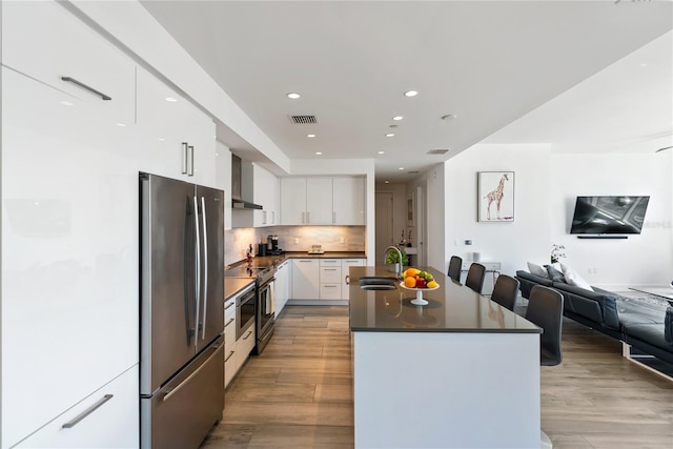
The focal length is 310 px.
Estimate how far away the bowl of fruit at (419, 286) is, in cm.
224.0
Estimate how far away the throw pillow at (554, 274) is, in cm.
440.0
